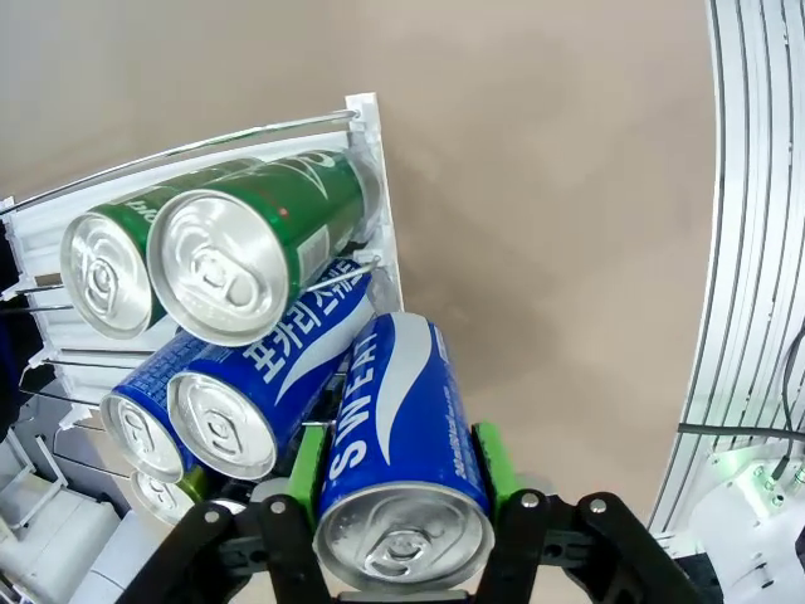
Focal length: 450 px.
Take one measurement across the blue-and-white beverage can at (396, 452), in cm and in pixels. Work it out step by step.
Actual span ≈ 4.4 cm
Opposite edges: (331, 444), (478, 463)
Span in pixels = √((478 - 331)² + (463 - 444)²) = 148 px
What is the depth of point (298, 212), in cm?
14.5
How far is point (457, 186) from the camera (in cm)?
25.2
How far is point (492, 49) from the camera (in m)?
0.216
